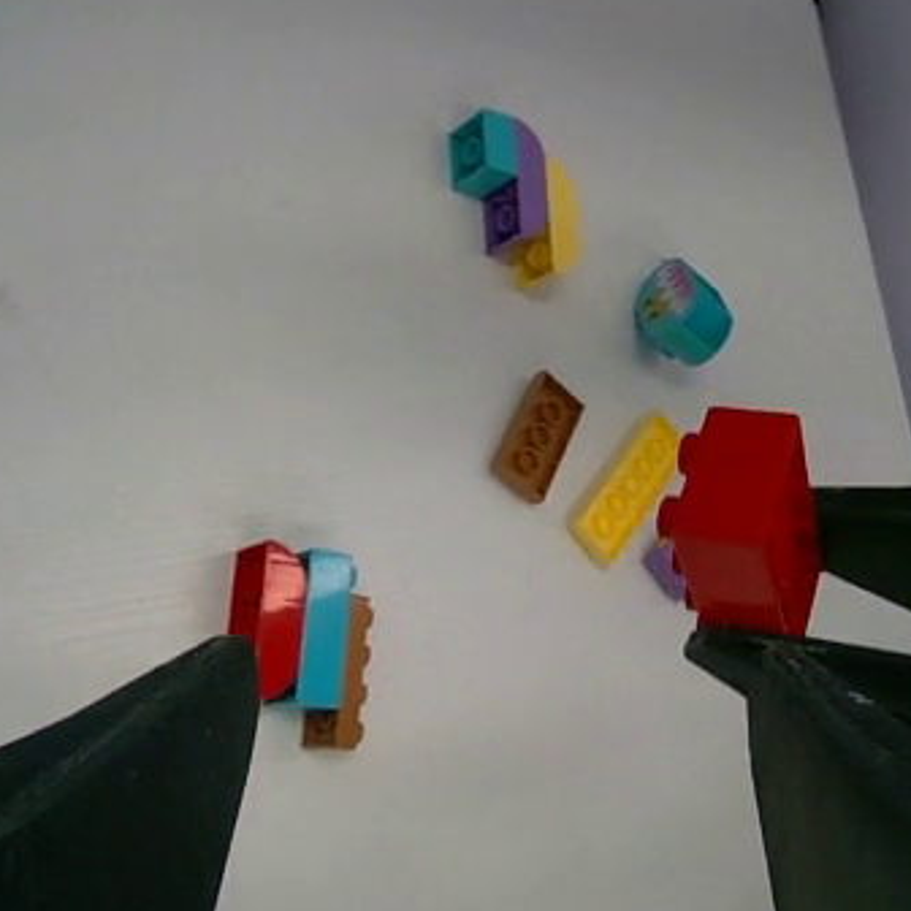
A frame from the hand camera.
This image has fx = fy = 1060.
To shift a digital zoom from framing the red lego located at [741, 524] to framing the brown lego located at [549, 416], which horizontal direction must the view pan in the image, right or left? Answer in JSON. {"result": "left"}
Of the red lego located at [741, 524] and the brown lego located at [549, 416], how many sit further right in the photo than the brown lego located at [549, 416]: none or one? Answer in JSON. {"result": "one"}
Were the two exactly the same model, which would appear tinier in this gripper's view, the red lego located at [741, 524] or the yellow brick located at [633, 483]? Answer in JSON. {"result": "the yellow brick"}
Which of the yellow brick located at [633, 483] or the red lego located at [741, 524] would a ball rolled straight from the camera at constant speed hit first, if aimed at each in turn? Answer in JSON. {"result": "the red lego"}
